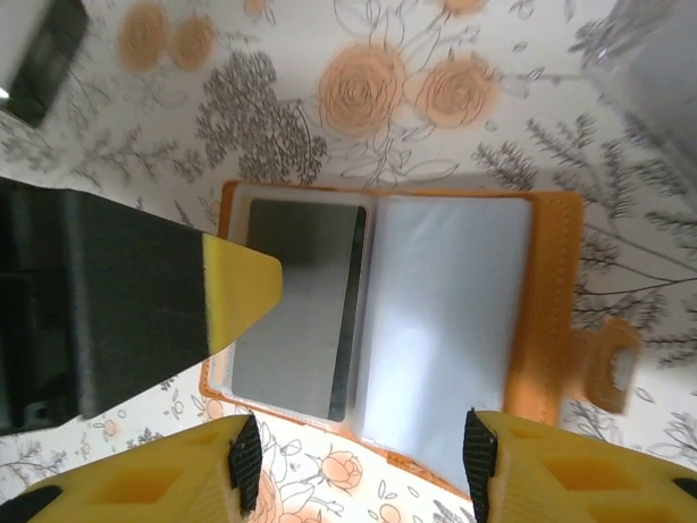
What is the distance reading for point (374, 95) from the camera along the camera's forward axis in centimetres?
18.6

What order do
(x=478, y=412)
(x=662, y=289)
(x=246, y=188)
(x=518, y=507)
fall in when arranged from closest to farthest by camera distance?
(x=518, y=507), (x=478, y=412), (x=662, y=289), (x=246, y=188)

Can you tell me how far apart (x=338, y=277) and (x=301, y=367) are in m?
0.040

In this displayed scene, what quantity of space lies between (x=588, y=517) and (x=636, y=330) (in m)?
0.109

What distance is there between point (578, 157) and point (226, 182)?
0.149 meters

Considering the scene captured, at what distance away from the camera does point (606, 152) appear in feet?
0.481

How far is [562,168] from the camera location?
153 millimetres

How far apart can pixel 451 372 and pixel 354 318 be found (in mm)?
43

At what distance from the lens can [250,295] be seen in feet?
0.461

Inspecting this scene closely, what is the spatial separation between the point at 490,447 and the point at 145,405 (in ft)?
0.718

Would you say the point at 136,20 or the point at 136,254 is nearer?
the point at 136,254

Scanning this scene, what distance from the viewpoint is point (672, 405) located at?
136 mm

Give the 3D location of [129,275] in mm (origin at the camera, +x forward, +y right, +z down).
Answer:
(112, -55, 3)

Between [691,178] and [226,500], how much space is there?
0.516 feet

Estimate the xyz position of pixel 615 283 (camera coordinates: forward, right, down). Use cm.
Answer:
(14.4, 8.9, 0.7)

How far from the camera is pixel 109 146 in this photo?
0.262 metres

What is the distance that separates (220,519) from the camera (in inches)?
2.72

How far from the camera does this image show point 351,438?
181 mm

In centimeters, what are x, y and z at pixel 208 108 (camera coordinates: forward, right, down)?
(22.7, -7.2, -7.8)

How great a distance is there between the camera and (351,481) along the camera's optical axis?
185 mm

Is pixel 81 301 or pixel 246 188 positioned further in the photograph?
pixel 246 188

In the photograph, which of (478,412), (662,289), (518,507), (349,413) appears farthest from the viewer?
(349,413)
